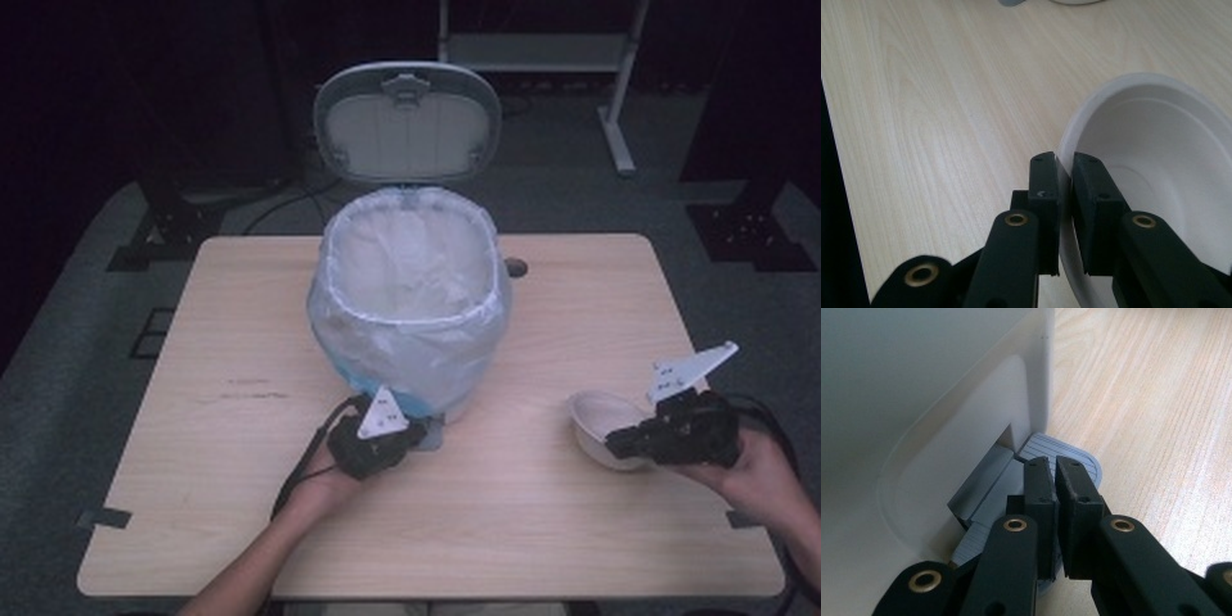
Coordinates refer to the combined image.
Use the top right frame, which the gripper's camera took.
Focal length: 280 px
quick q: the white bowl at column 1174, row 193 under 0.1 m from the cam?
no
I'm trying to tell which is farther from the camera, the spot at column 875, row 263 or the spot at column 835, row 173.
The spot at column 835, row 173, by depth.
Is it more than 0.3 m from the camera to the spot at column 1132, row 101?
no
Quick one: depth of the spot at column 1091, row 220? Roughly is fine.
It's about 0.07 m away.
whats closer to the camera the spot at column 1229, row 194 or the spot at column 1084, row 77
The spot at column 1229, row 194 is in front.
Roughly how far is the spot at column 1084, row 77 from the white bowl at column 1174, row 193 in the actual scene? Roughly is fine.
I'd say 0.11 m.
Judging from the image, how far is the spot at column 1132, row 101 from the spot at column 1229, row 194? Roughly is fine.
It comes to 0.07 m.
In the actual world, the spot at column 835, row 173 is how far from the spot at column 1091, row 220? Roughly is fine.
Approximately 0.31 m.
